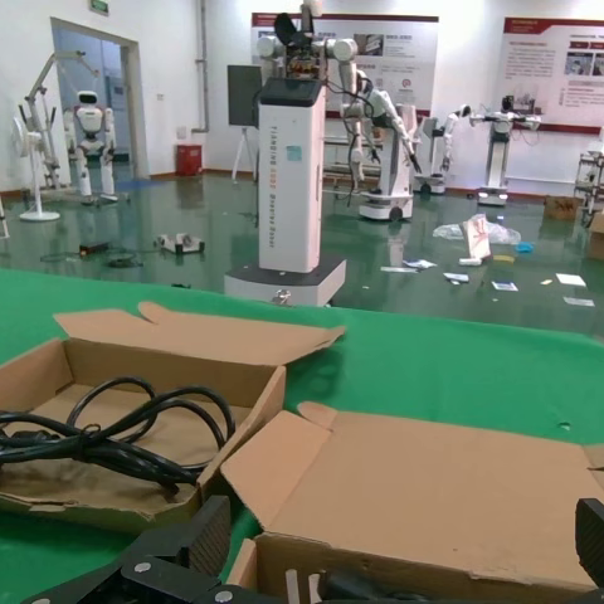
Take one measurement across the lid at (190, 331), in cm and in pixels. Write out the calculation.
Actual size ~ 31.3 cm
Endpoints: (56, 314), (319, 349)
Size in the image = sqrt((319 - 56)**2 + (349 - 314)**2) = 265 px
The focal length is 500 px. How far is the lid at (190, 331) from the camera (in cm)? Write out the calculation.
Depth = focal length * actual size / size in the image = 500 * 31.3 / 265 = 59.1 cm
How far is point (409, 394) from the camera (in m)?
0.562
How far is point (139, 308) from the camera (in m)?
0.717
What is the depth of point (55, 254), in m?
3.866
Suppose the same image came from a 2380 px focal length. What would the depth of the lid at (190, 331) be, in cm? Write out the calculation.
Depth = focal length * actual size / size in the image = 2380 * 31.3 / 265 = 281.1 cm
